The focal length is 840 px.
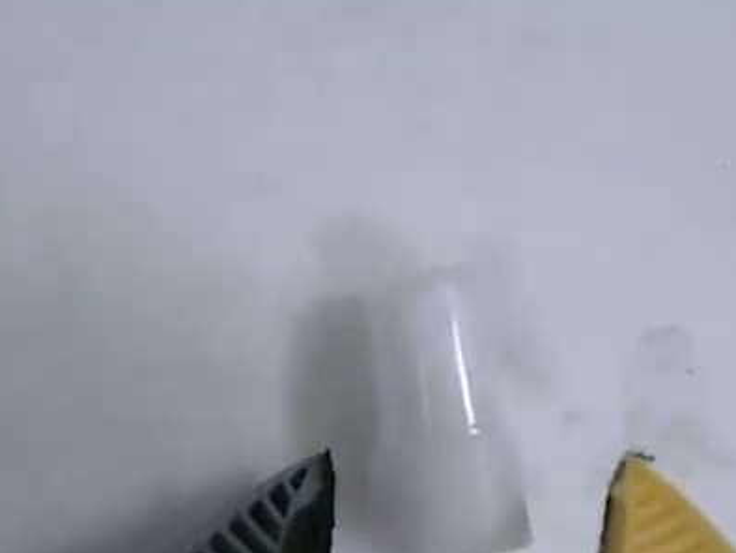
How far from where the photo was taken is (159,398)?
5.97 inches

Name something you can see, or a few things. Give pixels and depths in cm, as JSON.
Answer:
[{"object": "table", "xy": [86, 154], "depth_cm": 15.7}]

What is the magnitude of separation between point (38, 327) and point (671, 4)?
166 mm

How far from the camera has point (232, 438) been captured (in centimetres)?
15.5

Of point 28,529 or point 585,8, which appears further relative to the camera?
point 585,8

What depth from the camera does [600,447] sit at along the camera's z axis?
0.590ft

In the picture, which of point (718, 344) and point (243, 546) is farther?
point (718, 344)

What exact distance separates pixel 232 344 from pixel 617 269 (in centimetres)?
9.0

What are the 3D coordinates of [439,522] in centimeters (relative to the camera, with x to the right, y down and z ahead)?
(1.4, 4.7, 16.0)

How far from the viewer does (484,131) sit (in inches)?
7.37

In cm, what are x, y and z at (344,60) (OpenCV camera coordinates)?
(-0.5, -4.5, 17.9)

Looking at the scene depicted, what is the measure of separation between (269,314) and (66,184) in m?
0.04

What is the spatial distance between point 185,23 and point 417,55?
0.161 ft

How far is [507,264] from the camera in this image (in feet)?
0.60

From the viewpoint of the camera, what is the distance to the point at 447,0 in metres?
0.19

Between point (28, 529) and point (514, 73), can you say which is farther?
point (514, 73)

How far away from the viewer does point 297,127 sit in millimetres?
172

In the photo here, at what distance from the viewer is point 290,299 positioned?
164 mm
